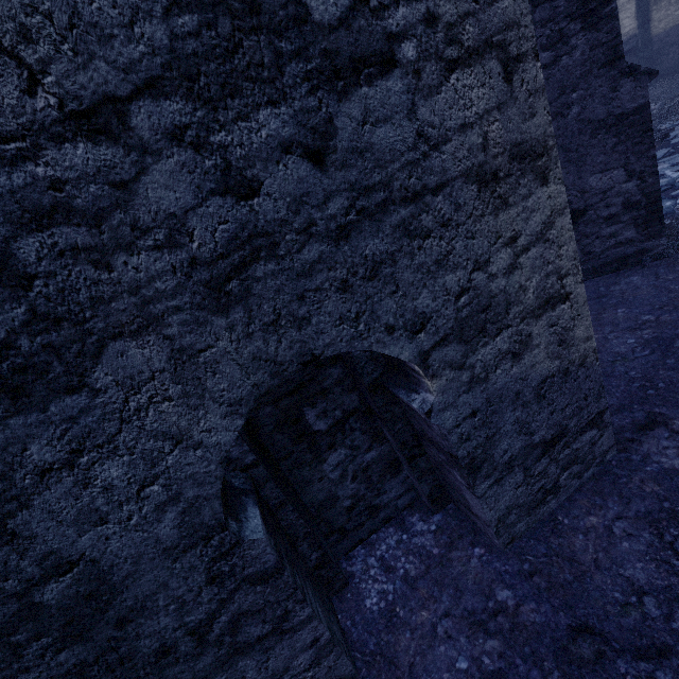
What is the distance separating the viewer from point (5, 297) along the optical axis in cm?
109

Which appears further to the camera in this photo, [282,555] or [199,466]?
[282,555]

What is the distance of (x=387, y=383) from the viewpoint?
2.21m

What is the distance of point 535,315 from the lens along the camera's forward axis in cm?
196

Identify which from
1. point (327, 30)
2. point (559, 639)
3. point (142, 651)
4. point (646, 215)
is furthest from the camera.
point (646, 215)

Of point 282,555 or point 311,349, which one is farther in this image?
point 282,555

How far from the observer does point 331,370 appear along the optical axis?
7.91ft

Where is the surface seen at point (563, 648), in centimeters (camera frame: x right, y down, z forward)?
(121, 167, 184)

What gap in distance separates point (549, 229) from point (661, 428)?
6.56ft

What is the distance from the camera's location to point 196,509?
1.48 metres

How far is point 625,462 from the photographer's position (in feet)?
8.25

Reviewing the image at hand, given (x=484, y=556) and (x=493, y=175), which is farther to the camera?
(x=484, y=556)

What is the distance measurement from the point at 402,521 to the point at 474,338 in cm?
188

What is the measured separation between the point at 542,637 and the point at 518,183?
2484 millimetres

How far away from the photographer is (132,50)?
3.50 ft

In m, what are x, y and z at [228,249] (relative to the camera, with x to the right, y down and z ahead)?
(-0.42, -0.34, 1.29)

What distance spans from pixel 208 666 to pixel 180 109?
8.06ft

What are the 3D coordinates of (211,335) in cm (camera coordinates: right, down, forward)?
(-50, -1, 134)

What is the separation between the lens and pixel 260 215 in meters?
1.31

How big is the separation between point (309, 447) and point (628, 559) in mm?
2075

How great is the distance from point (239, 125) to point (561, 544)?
299 centimetres

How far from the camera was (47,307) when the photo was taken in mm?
1132

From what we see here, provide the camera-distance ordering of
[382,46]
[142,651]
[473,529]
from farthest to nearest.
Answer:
[473,529] → [142,651] → [382,46]
